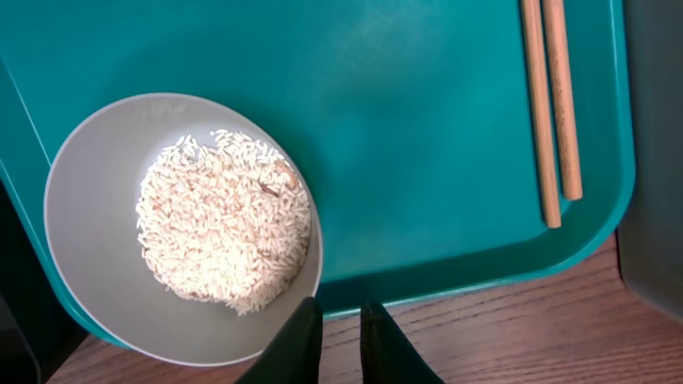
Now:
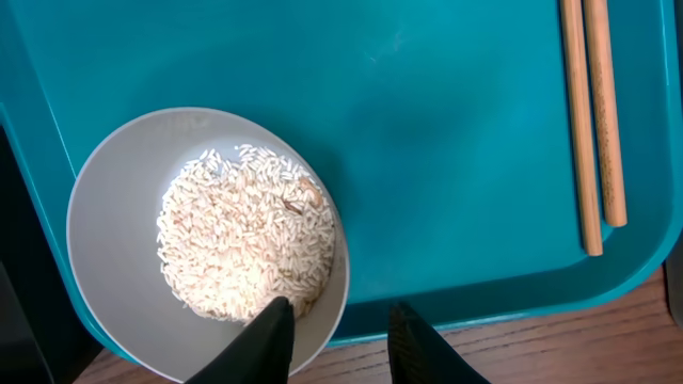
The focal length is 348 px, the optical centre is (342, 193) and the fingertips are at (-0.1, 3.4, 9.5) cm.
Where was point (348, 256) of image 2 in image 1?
[321, 236]
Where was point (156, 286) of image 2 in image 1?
[138, 272]
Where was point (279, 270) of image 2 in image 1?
[257, 250]
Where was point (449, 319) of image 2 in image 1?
[422, 291]
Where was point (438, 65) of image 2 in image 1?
[408, 52]
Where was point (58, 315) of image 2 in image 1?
[40, 303]
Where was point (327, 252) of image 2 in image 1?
[303, 232]
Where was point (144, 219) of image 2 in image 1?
[123, 206]
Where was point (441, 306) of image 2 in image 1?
[414, 280]
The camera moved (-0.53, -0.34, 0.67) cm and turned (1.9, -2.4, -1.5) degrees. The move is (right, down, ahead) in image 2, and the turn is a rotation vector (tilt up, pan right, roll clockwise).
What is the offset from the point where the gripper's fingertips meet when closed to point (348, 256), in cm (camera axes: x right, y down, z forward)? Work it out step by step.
Same point in image 1: (321, 236)
Lens distortion: small
Corrected for the turn = (321, 236) rotated by (-1.9, 2.4, 1.5) degrees = (334, 247)
Parallax in x = 334 − 348 = -14 px
Pixels from centre = 334 − 342 = -8 px
Depth = (focal length × move right − pixels from centre × move ahead) / parallax = (348 × (-0.53) − (-8) × 0.67) / (-14) = (-184.44 − (-5.36)) / (-14) = -179.08 / (-14) = 12.8 cm
Right of the camera = (x − centre x) × depth / focal length = (348 − 342) × 12.8 / 348 = 0.2 cm
Down from the camera = (y − centre y) × depth / focal length = (256 − 193) × 12.8 / 348 = 2.3 cm
Offset = (right, down, depth) − fingertips = (0.2, 2.3, 12.8) − (-0.1, 3.4, 9.5) = (0.3, -1.1, 3.3) cm
Would closing now pinch that exact spot? no
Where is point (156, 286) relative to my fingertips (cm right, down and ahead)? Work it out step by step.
Same point in image 1: (138, 272)
Lens distortion: small
Corrected for the turn = (138, 272) rotated by (-1.9, 2.4, 1.5) degrees = (154, 277)
Parallax in y = 277 − 286 = -9 px, too small to triangulate
Depth ≈ 17.6 cm
Right of the camera = (x − centre x) × depth / focal length = (156 − 342) × 17.6 / 348 = -9.4 cm
Down from the camera = (y − centre y) × depth / focal length = (286 − 193) × 17.6 / 348 = 4.7 cm
Offset = (right, down, depth) − fingertips = (-9.4, 4.7, 17.6) − (-0.1, 3.4, 9.5) = (-9.3, 1.3, 8.1) cm
Would closing now pinch that exact spot? no
